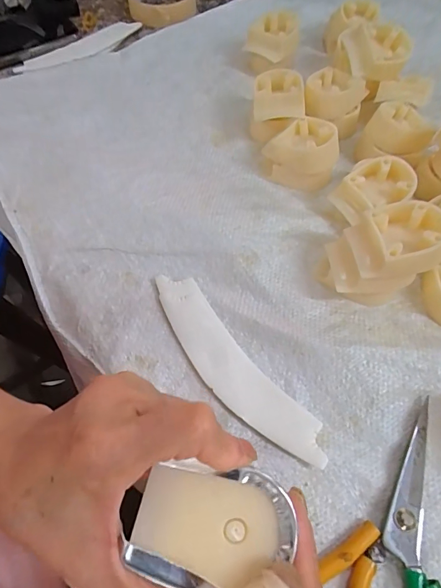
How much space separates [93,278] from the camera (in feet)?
1.011

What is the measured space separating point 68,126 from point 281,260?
24.9cm

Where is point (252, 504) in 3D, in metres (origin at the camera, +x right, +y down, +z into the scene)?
(0.013, 0.087, 0.161)

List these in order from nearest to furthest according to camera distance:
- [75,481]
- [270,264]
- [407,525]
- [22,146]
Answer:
[75,481]
[407,525]
[270,264]
[22,146]

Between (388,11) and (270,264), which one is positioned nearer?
(270,264)

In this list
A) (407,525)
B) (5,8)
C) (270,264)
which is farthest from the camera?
(5,8)

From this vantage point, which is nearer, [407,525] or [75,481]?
[75,481]

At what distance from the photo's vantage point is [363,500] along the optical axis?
9.32 inches

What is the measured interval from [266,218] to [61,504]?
25.2 cm

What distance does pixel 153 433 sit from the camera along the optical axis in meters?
0.140

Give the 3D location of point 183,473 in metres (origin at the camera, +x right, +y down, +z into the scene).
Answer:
(-0.015, 0.075, 0.161)

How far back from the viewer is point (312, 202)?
13.63 inches

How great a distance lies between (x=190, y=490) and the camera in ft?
0.527

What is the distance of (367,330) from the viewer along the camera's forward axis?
0.942 feet

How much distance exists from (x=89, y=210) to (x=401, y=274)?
0.249 meters

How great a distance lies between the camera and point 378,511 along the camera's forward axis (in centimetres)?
23.4

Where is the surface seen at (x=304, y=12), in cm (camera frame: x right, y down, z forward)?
(11.2, -37.7, 51.8)

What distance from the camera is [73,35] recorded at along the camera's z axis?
45.1cm

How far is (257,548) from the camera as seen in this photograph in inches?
6.14

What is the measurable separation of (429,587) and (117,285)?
0.271 metres

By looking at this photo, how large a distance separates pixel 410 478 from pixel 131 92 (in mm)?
434

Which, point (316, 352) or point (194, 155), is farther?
point (194, 155)

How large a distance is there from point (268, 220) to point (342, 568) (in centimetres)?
24.4
